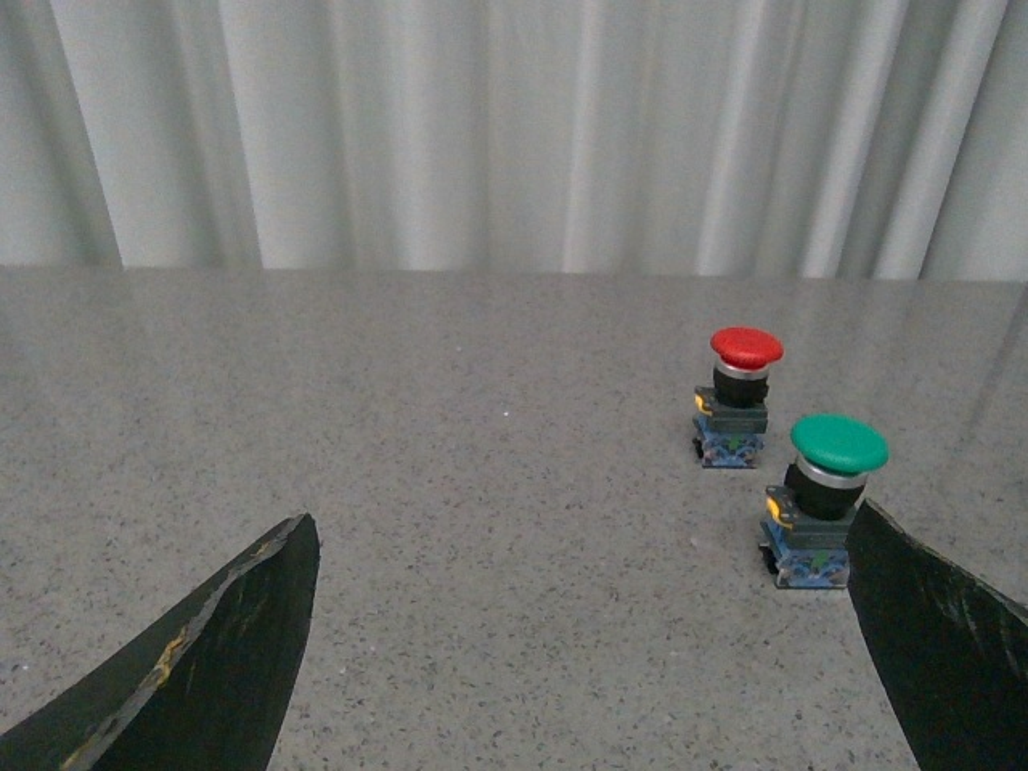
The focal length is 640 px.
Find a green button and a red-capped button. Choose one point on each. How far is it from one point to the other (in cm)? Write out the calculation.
Green button: pixel (837, 442), depth ≈ 26.1 cm
Red-capped button: pixel (744, 346), depth ≈ 34.1 cm
Offset in the image plane ≈ 4.7 cm
Depth offset = 34.1 − 26.1 = 8.0 cm
Straight-line distance = √(offset in the image plane² + depth offset²) = √(4.7² + 8.0²) = 9.3 cm
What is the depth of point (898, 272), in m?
0.68
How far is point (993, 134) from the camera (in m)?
0.61
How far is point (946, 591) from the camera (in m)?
0.08
